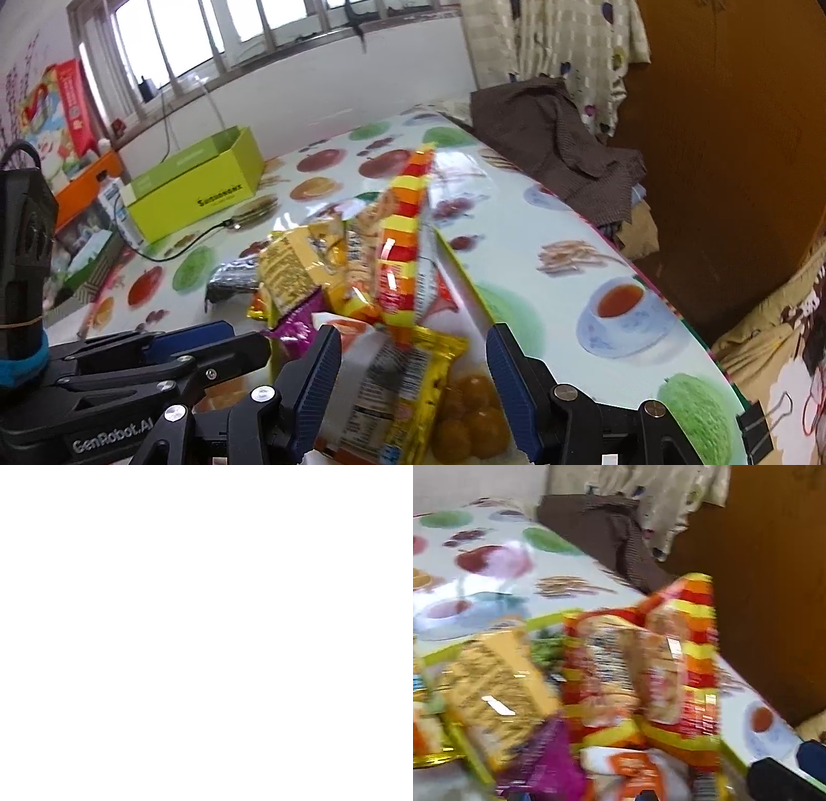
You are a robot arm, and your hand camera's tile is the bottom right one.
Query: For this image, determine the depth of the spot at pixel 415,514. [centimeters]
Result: roughly 57cm
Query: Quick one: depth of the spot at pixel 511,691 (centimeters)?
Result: roughly 17cm
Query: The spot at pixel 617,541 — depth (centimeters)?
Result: roughly 78cm
